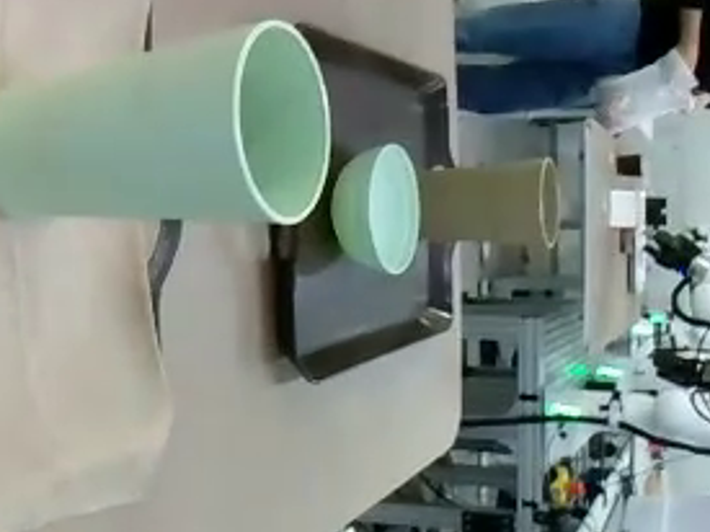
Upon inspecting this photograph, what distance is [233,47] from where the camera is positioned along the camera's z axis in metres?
0.388

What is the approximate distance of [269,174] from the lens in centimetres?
43.6

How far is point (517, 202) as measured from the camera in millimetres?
940

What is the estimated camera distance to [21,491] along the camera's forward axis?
0.507 meters

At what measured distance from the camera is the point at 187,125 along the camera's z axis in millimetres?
388

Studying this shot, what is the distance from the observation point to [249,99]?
438 mm

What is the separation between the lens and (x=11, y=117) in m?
0.439

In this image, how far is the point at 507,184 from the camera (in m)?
0.947
